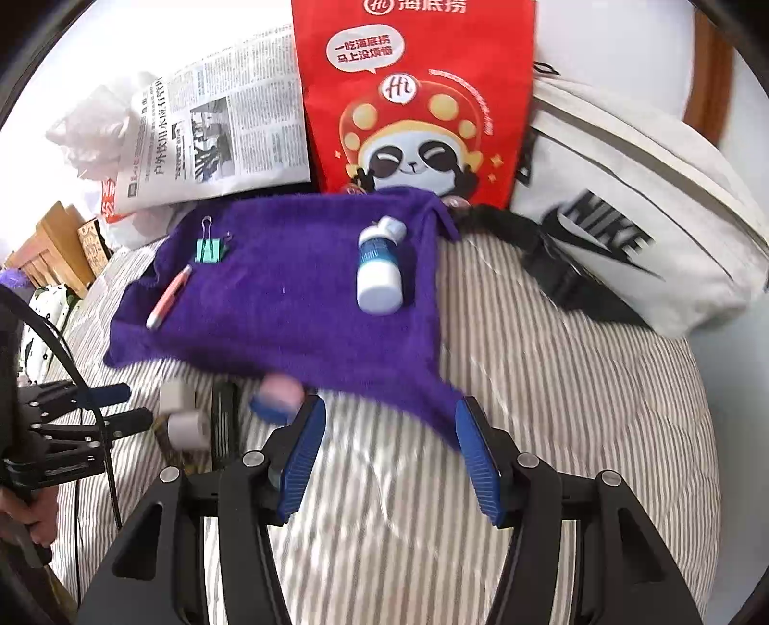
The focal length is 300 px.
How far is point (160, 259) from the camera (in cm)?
27.3
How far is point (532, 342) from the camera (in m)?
0.23
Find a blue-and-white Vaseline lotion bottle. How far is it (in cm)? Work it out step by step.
Position in the image: (380, 289)
Edges: (358, 264), (398, 266)
Span in the image = √((398 − 358)² + (266 − 264)²) = 40 px
Real span ≈ 3.2 cm
Depth = focal length × real span / span in the image = 300 × 3.2 / 40 = 24.0 cm
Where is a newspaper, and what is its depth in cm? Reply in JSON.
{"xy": [220, 127], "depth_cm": 24.5}
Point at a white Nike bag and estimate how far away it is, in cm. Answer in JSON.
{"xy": [634, 220], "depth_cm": 18.8}
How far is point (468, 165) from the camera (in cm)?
27.3
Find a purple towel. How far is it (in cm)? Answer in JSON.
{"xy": [276, 306], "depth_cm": 25.6}
